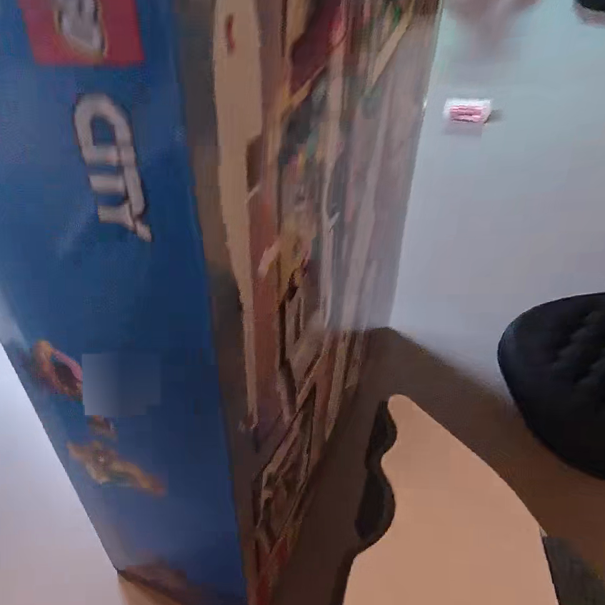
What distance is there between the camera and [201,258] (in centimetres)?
10.9

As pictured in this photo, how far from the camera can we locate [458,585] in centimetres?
7.9

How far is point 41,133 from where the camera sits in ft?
0.333

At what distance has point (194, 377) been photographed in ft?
0.442

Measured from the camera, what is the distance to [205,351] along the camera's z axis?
0.417 ft

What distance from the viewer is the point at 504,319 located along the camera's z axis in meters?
0.408

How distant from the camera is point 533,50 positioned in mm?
740

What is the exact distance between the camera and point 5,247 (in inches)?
4.84
